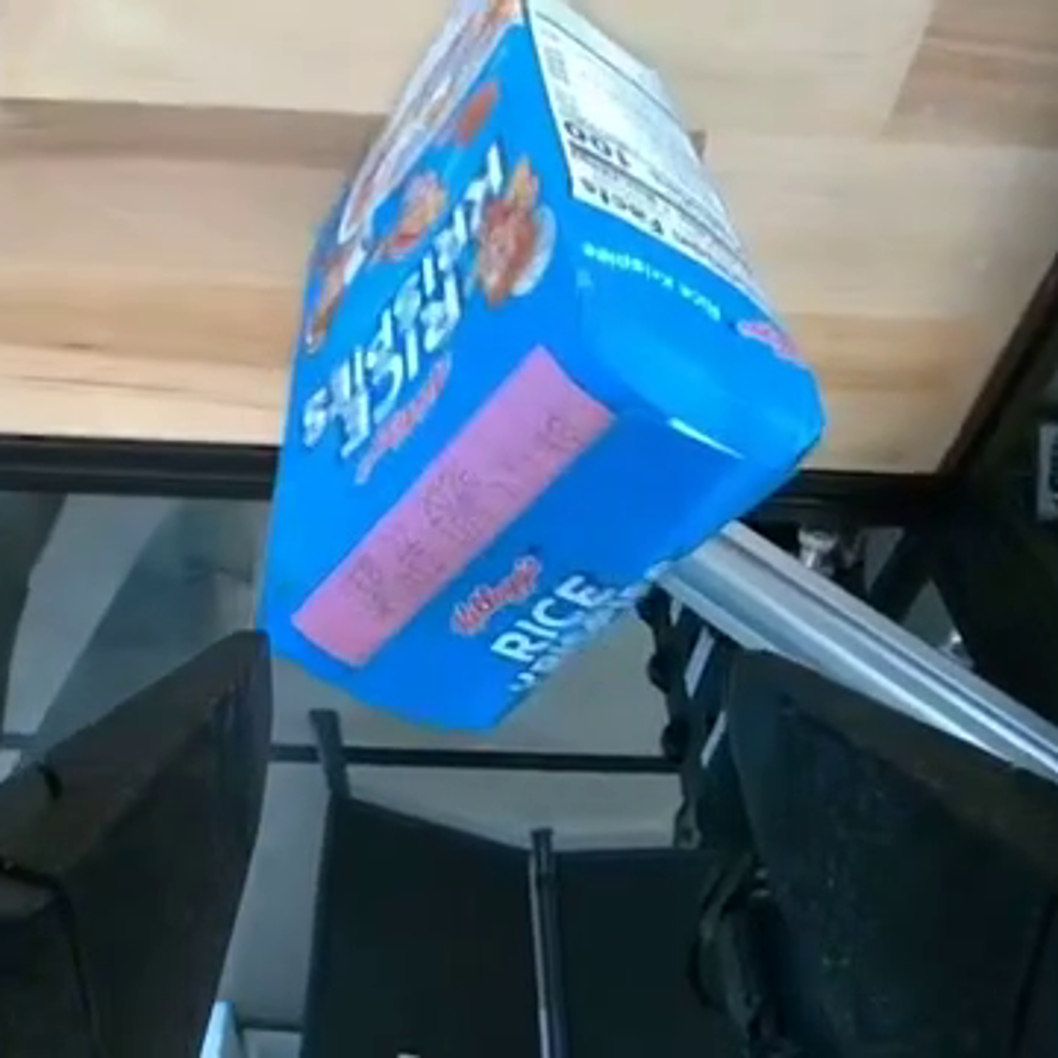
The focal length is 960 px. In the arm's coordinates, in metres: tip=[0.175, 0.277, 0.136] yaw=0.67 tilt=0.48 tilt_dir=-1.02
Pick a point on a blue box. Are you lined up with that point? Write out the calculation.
Blue box: pixel (530, 368)
Where the gripper would land: (508, 566)
Error right in the picture ≈ 0.001 m
Error up in the picture ≈ 0.027 m
Picture right, in the arm's axes = (cos(yaw), sin(yaw)) = (cos(0.67), sin(0.67)) = (0.784, 0.621)
Picture up, in the arm's axes = (-sin(yaw), cos(yaw)) = (-0.621, 0.784)
Move = error right * picture right + error up * picture up = 0.001 * (0.784, 0.621) + 0.027 * (-0.621, 0.784) = (-0.016, 0.022) m
Goal = tip + move = (0.175, 0.277) + (-0.016, 0.022) = (0.159, 0.299) m
Length of the move = sqrt((-0.016)^2 + 0.022^2) = 0.027 m
Lined up (within 0.02 m)? 0.027 >= 0.02, so no
